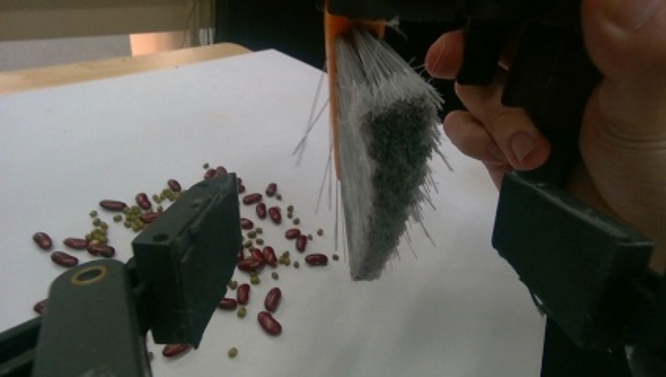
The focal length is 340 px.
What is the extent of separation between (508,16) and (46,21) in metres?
1.62

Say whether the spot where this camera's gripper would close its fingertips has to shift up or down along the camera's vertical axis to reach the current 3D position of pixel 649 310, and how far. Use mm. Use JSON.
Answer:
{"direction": "down", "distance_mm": 20}

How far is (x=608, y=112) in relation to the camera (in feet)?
0.38

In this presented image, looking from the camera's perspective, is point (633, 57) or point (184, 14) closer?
point (633, 57)

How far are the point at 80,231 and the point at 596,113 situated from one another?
28.7 centimetres

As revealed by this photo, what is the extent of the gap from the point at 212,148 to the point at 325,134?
0.436ft

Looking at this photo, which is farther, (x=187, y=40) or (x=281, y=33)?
(x=187, y=40)

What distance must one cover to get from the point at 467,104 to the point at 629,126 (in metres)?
0.07

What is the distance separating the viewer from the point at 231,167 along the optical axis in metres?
0.31

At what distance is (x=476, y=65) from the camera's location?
146mm

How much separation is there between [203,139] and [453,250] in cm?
25.8

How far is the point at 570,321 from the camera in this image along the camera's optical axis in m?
0.07

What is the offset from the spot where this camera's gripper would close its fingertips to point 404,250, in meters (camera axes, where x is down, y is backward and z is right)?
(0.048, -0.164, 0.048)

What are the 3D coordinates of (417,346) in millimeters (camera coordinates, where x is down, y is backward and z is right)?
(97, -210, 52)

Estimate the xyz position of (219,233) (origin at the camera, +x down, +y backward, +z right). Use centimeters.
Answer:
(1.2, -8.9, -3.0)

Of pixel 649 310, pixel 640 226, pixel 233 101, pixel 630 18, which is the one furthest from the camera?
pixel 233 101

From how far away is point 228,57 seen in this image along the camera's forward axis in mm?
538

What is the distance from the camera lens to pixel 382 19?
0.328 feet

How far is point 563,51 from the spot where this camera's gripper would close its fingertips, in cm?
8.7

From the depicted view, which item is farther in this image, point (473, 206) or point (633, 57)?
point (473, 206)

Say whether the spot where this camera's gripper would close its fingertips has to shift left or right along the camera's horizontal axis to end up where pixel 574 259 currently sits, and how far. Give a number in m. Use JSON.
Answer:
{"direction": "right", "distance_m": 0.041}

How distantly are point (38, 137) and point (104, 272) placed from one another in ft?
1.02

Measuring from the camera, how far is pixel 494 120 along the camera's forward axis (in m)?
0.16

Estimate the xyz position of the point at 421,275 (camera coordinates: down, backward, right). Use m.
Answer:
(0.066, -0.258, 0.067)

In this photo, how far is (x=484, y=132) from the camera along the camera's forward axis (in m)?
0.17

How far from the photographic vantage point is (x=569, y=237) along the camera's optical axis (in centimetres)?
7.3

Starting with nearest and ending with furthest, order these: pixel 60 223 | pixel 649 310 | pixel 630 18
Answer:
pixel 649 310, pixel 630 18, pixel 60 223
